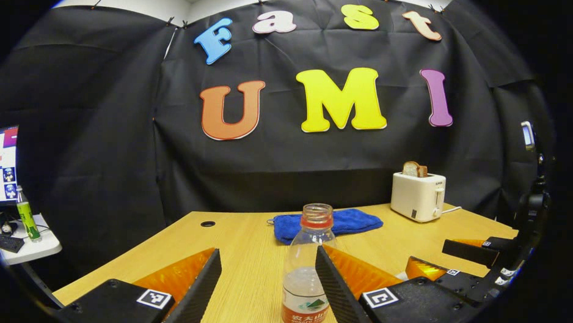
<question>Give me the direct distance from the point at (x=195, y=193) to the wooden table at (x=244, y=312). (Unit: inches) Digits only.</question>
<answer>26.5</answer>
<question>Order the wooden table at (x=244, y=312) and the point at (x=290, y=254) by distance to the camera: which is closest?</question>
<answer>point at (x=290, y=254)</answer>
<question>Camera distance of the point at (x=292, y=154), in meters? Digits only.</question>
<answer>0.712</answer>
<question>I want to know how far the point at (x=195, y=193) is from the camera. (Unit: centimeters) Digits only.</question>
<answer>77.4</answer>
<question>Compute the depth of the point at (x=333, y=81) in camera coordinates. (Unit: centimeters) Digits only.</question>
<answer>69.7</answer>
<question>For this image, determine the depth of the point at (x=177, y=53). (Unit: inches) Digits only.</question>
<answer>29.8</answer>
